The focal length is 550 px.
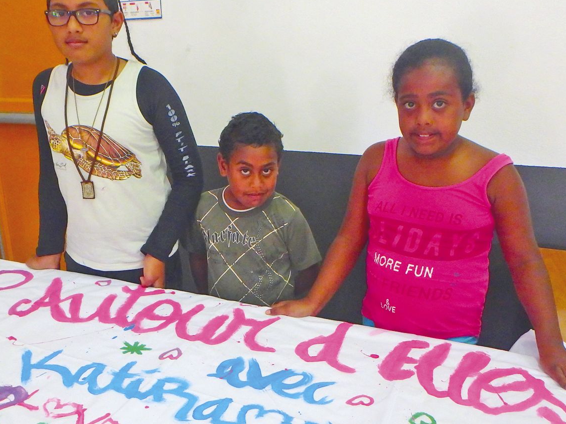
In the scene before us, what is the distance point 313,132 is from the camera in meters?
2.03

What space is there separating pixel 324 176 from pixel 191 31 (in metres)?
0.75

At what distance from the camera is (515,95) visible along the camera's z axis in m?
1.79

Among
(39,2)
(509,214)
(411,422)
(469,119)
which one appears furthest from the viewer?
(39,2)

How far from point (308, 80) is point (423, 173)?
849mm

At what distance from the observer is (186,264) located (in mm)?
2392

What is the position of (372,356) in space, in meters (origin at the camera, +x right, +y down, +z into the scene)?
(0.17, 0.28, 1.05)

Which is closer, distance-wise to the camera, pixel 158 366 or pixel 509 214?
pixel 158 366

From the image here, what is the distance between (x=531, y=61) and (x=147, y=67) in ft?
3.83

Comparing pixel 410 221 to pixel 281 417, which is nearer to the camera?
pixel 281 417

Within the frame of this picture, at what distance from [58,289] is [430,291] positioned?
0.88 metres

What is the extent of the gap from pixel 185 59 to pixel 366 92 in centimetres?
72

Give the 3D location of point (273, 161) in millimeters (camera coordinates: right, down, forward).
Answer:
(-27, -130, 1432)

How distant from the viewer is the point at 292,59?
199 centimetres

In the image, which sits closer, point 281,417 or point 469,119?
point 281,417

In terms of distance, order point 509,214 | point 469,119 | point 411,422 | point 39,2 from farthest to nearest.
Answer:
point 39,2
point 469,119
point 509,214
point 411,422

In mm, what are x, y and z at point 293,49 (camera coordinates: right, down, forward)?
(32, -580, 1980)

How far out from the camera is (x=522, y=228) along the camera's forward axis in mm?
1186

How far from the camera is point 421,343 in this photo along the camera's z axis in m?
1.09

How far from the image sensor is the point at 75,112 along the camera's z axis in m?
1.36

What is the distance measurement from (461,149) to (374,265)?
331 mm

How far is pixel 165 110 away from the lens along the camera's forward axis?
4.43 ft

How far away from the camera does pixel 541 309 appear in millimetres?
1138
